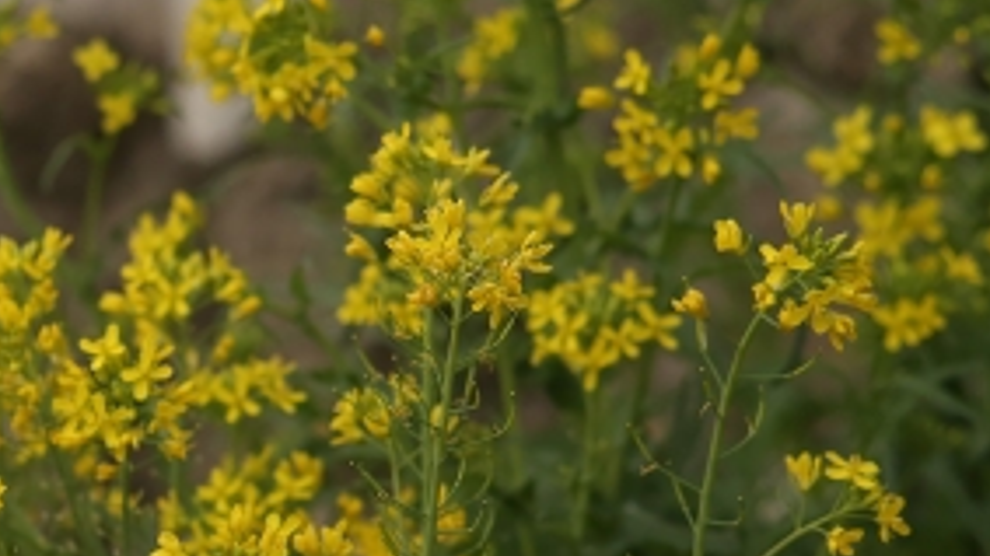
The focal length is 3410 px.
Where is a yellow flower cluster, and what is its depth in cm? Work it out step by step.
Position in the image: (166, 347)
Opposite edges: (96, 449), (225, 257)
Size in pixels = sqrt((225 - 96)^2 + (449 - 257)^2) = 231 px
Real size: about 4.3 cm
Distance = focal length * real size / size in pixels = 3410 * 4.3 / 231 = 63.5 cm
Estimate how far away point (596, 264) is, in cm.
65.7
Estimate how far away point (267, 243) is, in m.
0.992
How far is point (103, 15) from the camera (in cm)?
101.5
